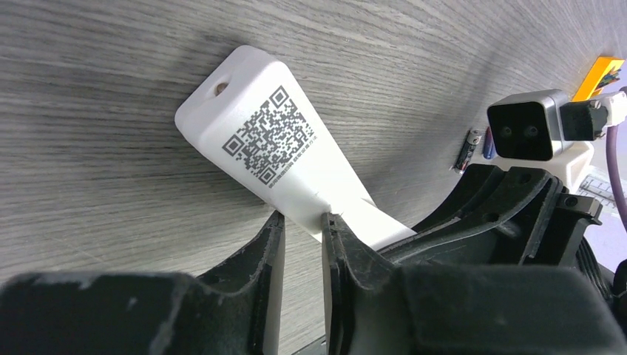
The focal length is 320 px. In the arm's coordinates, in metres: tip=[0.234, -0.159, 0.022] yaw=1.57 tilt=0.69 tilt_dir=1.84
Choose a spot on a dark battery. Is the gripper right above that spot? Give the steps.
Dark battery: pixel (473, 137)
Spot straight below the gripper: (306, 217)
Gap right in the picture ≈ 0.183 m
Gap up in the picture ≈ -0.032 m, ignoring height (the point only appears above the landing spot because of the viewpoint)
Picture right, in the arm's axes = (cos(yaw), sin(yaw)) = (cos(1.57), sin(1.57)) = (0.001, 1.000)
Picture up, in the arm's axes = (-sin(yaw), cos(yaw)) = (-1.000, 0.001)
Move = gap right * picture right + gap up * picture up = 0.183 * (0.001, 1.000) + (-0.032) * (-1.000, 0.001) = (0.032, 0.183) m
Goal = tip + move = (0.234, -0.159) + (0.032, 0.183) = (0.266, 0.024) m
Distance to move = sqrt(0.032^2 + 0.183^2) = 0.186 m
Lined up (within 0.02 m)? 0.186 >= 0.02, so no
